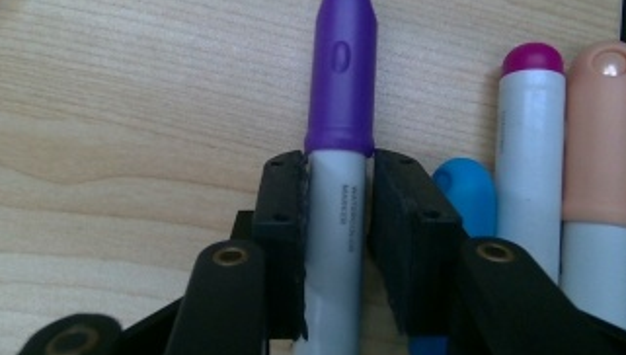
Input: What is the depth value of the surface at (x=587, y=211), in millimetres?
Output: 103 mm
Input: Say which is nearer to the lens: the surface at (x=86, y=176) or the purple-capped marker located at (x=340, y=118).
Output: the purple-capped marker located at (x=340, y=118)
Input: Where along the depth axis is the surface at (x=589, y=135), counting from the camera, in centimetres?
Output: 10.6 cm
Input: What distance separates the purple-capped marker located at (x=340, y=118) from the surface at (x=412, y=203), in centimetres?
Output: 2.3 cm
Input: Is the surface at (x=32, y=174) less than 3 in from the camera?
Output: no
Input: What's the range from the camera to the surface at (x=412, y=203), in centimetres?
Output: 7.4 cm
